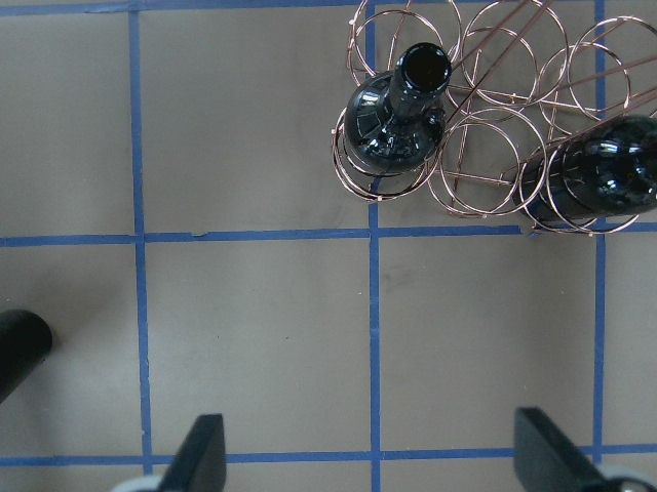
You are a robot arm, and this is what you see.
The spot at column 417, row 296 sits 497 mm from the camera.
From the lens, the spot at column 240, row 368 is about 502 mm away.
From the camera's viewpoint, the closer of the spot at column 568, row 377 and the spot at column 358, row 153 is the spot at column 358, row 153.
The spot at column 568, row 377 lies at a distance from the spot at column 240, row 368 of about 347 mm.
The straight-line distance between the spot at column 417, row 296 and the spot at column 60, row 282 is 376 mm.
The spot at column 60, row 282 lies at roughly 498 mm from the camera.
